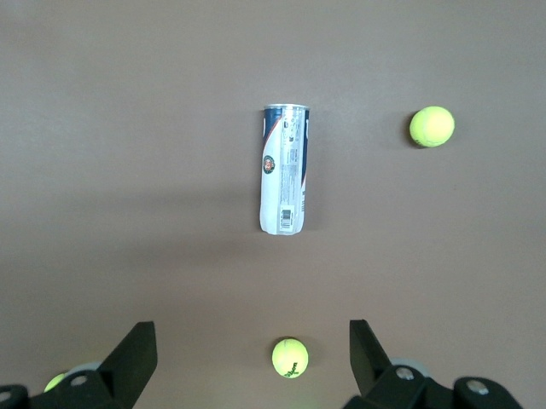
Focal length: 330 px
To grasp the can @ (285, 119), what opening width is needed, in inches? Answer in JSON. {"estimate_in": 2.8}
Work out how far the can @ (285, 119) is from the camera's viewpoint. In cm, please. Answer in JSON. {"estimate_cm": 51.2}
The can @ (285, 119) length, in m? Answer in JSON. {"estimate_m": 0.210}
